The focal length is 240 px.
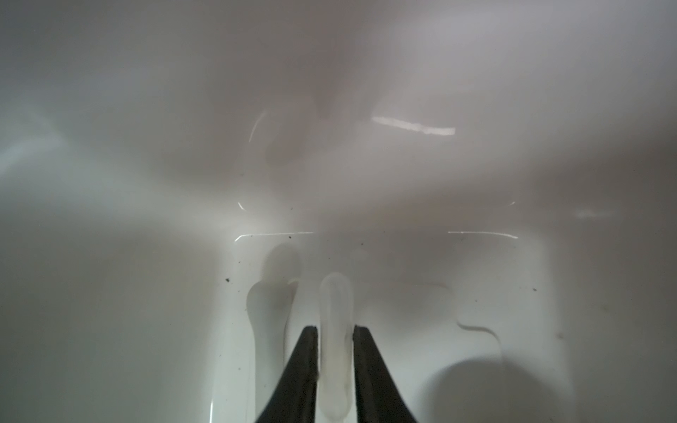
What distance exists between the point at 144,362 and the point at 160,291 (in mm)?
43

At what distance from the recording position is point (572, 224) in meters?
0.12

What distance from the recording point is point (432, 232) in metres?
0.14

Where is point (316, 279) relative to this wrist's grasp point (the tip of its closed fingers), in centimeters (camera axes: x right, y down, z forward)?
(-1.1, -0.8, 5.2)

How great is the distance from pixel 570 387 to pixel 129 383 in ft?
0.83

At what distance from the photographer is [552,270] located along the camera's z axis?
4.82 inches

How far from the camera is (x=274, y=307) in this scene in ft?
0.48

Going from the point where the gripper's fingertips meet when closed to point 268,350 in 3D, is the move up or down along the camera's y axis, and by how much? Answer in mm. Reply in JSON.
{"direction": "down", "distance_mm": 32}

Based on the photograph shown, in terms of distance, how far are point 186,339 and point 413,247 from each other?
156mm

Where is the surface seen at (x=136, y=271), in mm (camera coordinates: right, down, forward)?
(-146, 45, 172)

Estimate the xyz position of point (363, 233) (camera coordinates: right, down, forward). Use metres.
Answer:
(0.017, 0.016, 0.145)

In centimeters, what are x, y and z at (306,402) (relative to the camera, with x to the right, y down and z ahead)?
(-0.8, 4.9, 6.3)

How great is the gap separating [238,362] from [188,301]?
5.2 cm

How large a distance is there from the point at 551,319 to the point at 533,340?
1.3cm

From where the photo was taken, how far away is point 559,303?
0.391 ft

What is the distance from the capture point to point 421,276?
0.13 m

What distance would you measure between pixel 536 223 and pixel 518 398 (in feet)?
0.27

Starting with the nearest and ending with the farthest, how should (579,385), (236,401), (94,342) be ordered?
(579,385)
(236,401)
(94,342)

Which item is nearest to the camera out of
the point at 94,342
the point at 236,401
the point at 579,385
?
the point at 579,385

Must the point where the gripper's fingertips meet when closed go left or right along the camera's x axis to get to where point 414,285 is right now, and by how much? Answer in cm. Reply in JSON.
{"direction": "right", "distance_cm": 4.6}

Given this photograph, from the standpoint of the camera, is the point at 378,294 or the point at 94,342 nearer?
the point at 378,294

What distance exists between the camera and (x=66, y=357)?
170 mm

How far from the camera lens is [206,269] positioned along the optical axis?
162mm

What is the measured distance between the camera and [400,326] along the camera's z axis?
0.13m

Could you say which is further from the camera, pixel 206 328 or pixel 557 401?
pixel 206 328

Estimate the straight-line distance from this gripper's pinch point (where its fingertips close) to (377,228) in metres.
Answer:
0.07
